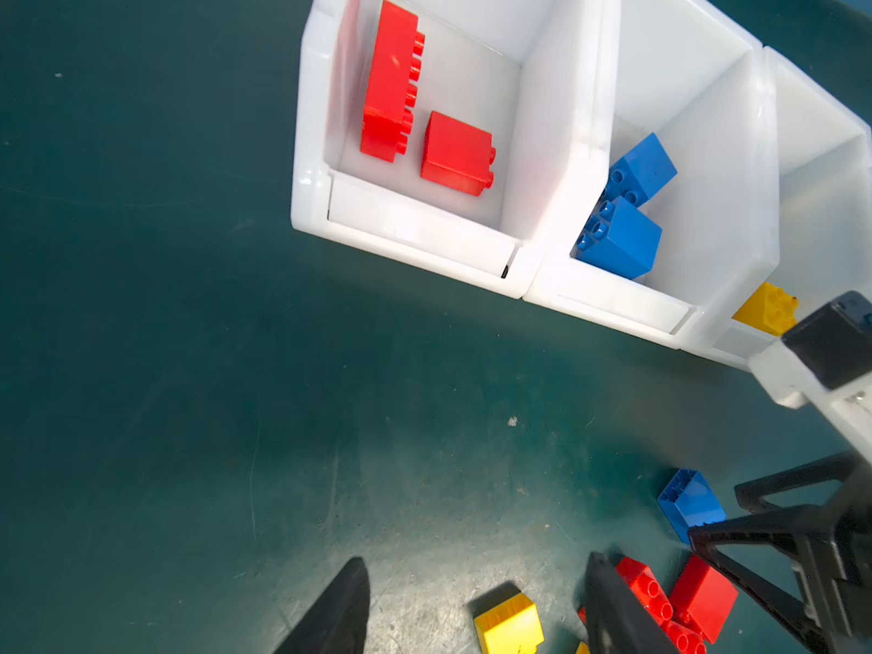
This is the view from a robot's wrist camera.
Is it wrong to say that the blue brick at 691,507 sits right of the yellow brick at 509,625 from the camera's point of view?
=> no
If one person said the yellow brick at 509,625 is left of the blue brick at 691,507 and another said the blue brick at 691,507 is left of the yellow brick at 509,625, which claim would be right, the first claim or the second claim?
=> the first claim
